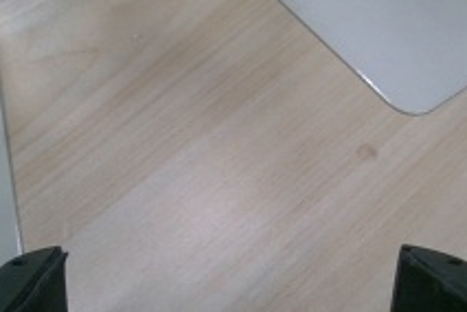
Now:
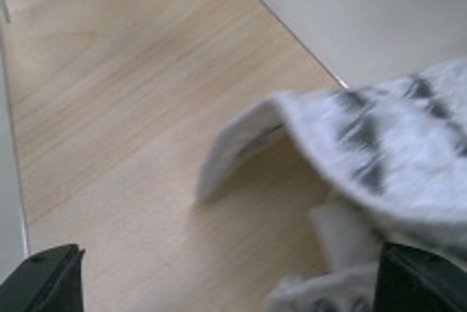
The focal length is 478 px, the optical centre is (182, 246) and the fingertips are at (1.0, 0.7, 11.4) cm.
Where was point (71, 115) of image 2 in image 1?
[73, 142]
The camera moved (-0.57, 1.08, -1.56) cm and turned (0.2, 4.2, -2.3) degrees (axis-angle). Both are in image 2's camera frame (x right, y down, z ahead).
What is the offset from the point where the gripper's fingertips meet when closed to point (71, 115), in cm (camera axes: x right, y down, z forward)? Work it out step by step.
Match in image 1: (73, 142)
Lens distortion: small
Corrected for the turn = (73, 142) rotated by (-0.2, -4.2, 2.3) degrees = (40, 137)
Parallax in x = 40 − 71 = -31 px
Pixels from centre = 40 − 182 = -142 px
Depth = (focal length × move right − pixels from centre × move ahead) / parallax = (478 × (-0.57) − (-142) × (-1.56)) / (-31) = (-272.46 − 221.52) / (-31) = -493.98 / (-31) = 15.9 cm
Right of the camera = (x − centre x) × depth / focal length = (71 − 182) × 15.9 / 478 = -3.7 cm
Down from the camera = (y − centre y) × depth / focal length = (115 − 246) × 15.9 / 478 = -4.4 cm
From the fingertips = (right, down, depth) − fingertips = (-3.7, -4.4, 15.9) − (1.0, 0.7, 11.4) = (-4.7, -5.1, 4.5) cm
Between the fingers? no
